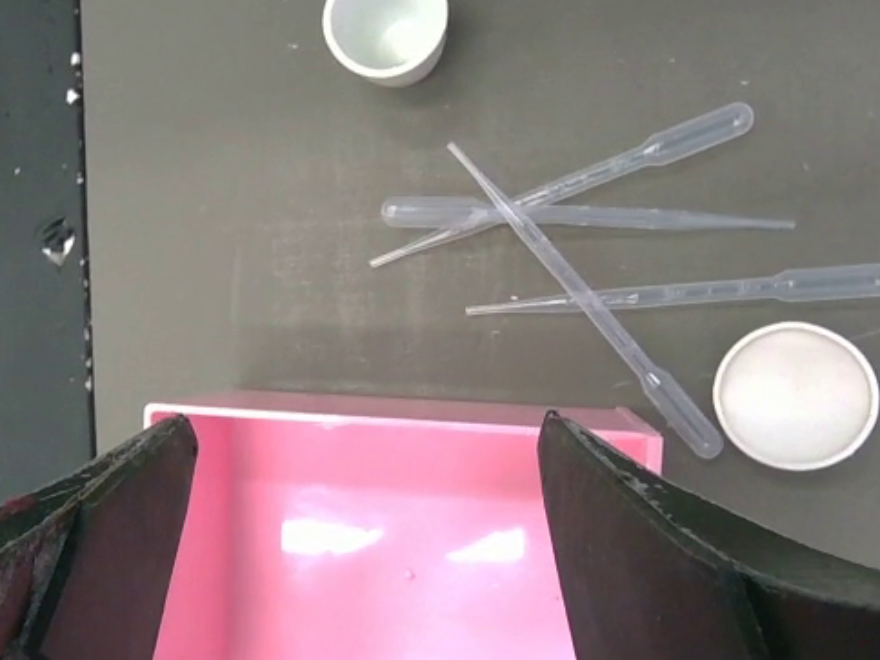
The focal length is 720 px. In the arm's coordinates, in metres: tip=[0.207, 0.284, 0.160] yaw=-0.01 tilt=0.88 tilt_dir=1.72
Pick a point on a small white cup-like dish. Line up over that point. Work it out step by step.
Small white cup-like dish: at (386, 11)
Spot straight below the gripper: (434, 387)
Gap right in the image ≈ -0.018 m
Gap up in the image ≈ 0.147 m
Image right, in the arm's axes = (cos(yaw), sin(yaw)) = (cos(-0.01), sin(-0.01)) = (1.000, -0.010)
Image up, in the arm's axes = (-sin(yaw), cos(yaw)) = (0.010, 1.000)
Move = gap right · image right + gap up · image up = -0.018 · (1.000, -0.010) + 0.147 · (0.010, 1.000) = (-0.017, 0.147) m
New position = tip + move = (0.207, 0.284) + (-0.017, 0.147) = (0.190, 0.431) m
Length of the move = √((-0.017)² + 0.147²) = 0.148 m
Lined up already (within 0.02 m)? 0.148 ≥ 0.02, so no
